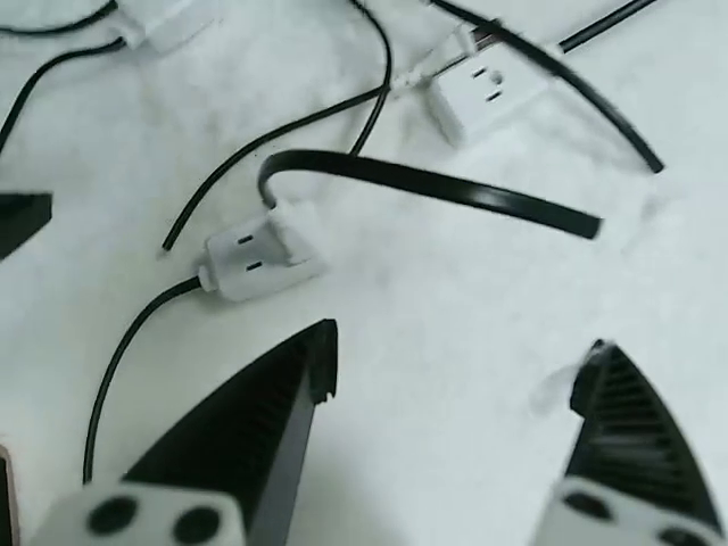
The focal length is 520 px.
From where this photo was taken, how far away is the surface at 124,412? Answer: 22.0 cm
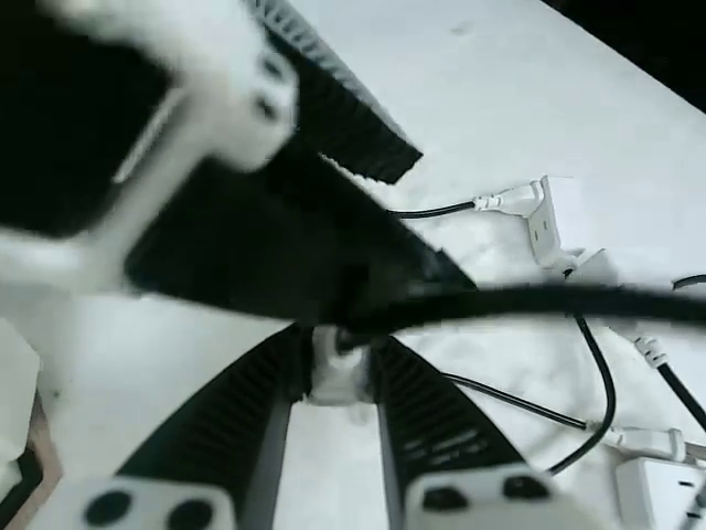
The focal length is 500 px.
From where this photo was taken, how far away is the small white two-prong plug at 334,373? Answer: 12.0 cm
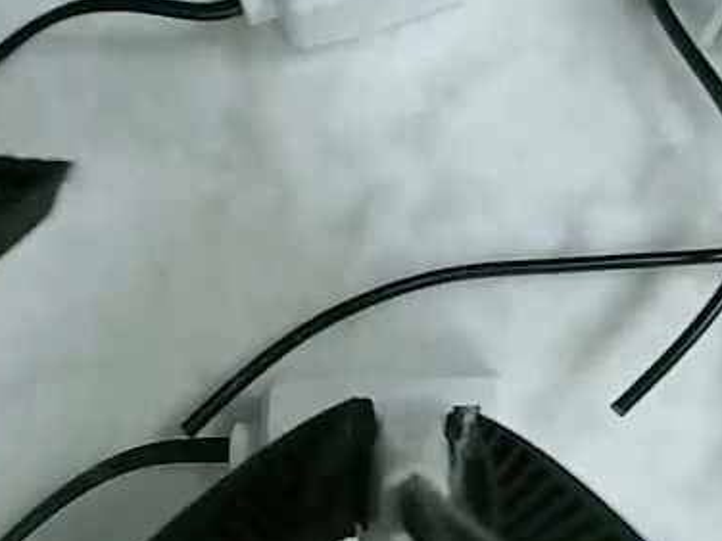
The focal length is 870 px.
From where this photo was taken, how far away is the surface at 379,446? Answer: 12.6 cm
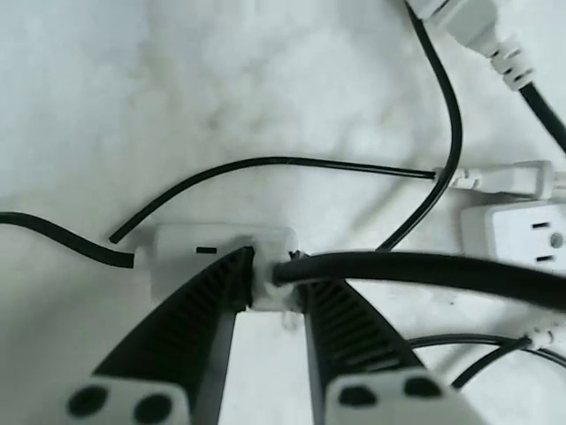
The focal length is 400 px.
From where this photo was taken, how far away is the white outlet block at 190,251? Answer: 14.7 cm
